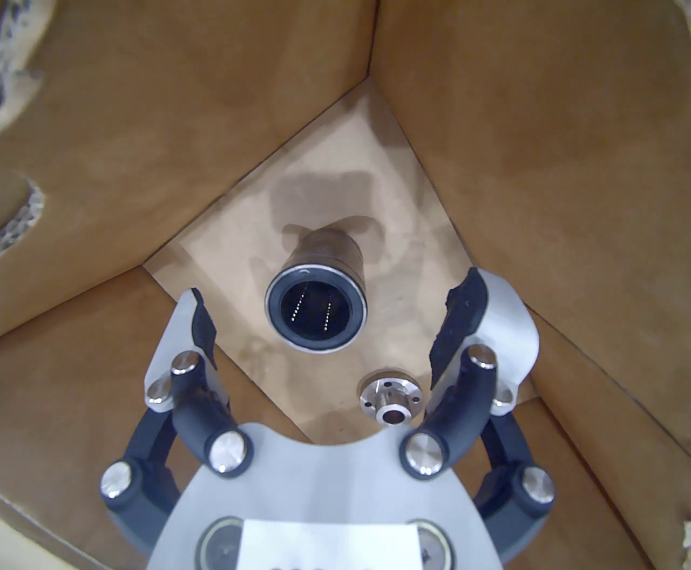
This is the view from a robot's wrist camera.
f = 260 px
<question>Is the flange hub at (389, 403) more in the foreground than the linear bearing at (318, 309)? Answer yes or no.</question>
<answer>no</answer>
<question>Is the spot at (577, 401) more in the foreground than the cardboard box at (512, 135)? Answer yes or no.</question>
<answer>no</answer>
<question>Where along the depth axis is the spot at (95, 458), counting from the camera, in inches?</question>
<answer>That's 4.8 inches.</answer>
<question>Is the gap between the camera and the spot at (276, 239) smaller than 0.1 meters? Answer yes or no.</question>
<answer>no</answer>
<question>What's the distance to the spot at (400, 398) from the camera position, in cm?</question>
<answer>Estimated at 21.3 centimeters.</answer>
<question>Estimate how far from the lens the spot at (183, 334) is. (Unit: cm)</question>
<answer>That's 9.0 centimeters.</answer>
